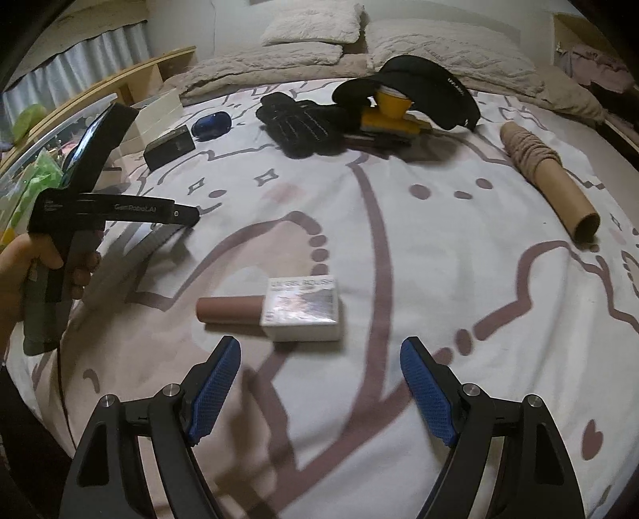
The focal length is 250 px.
the brown tube breadth: 0.6 inches
farther from viewpoint the patterned bedspread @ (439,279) vs the black visor: The black visor
viewer distance to the brown tube: 5.2 inches
Euclidean distance the patterned bedspread to the brown tube @ (229,309): 5.0 inches
sensor-to-UV gel polish box distance: 4.8 inches
